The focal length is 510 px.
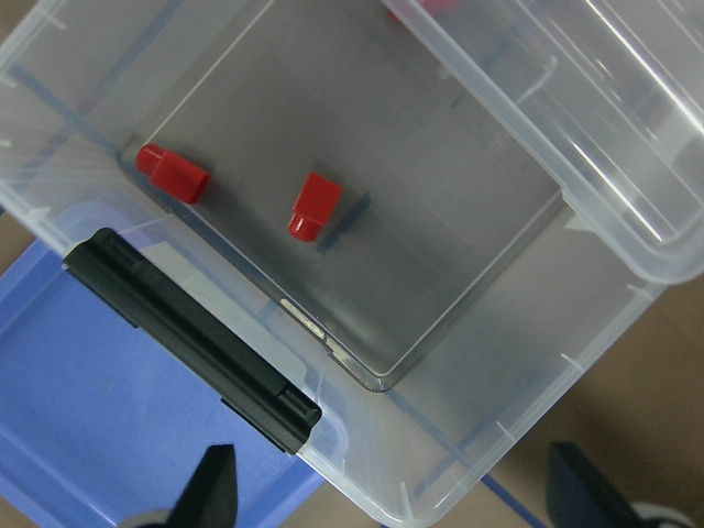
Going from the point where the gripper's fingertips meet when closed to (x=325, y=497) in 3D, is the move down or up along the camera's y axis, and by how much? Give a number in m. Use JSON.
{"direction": "down", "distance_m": 0.175}

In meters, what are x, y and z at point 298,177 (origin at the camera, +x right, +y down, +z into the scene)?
(-0.053, -0.078, 0.462)

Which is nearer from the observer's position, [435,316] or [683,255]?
[683,255]

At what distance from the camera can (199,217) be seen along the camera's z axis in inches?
18.09

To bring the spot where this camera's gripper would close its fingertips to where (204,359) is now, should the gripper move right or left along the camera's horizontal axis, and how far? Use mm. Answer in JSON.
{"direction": "left", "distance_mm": 103}

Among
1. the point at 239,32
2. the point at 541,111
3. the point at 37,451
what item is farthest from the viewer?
the point at 37,451

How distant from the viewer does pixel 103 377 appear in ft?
1.554

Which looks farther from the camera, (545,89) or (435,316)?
(435,316)

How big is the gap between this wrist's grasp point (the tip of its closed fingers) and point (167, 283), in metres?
0.199

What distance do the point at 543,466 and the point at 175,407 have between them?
1.214 ft

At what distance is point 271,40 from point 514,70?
236 mm

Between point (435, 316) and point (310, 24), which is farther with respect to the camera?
point (435, 316)

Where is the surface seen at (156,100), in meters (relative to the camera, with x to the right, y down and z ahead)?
(-0.175, -0.143, 0.445)

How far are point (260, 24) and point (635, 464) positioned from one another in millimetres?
563

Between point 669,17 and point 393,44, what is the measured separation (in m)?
0.219

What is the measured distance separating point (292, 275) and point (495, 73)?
0.257 m

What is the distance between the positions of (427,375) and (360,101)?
266 millimetres

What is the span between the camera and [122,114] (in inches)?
17.49

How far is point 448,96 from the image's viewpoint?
1.515 ft

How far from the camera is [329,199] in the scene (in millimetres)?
430

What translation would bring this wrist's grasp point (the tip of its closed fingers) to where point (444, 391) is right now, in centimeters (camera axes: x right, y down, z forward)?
(7.4, 6.6, 33.7)

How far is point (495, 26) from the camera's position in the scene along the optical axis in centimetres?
29.8

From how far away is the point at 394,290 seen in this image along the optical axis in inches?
18.98

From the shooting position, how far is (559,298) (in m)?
0.491

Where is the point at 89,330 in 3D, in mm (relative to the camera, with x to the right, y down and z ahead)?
(-246, 62, 467)

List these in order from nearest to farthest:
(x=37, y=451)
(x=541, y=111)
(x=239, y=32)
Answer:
(x=541, y=111) < (x=239, y=32) < (x=37, y=451)

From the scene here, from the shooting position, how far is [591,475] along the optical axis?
0.405ft
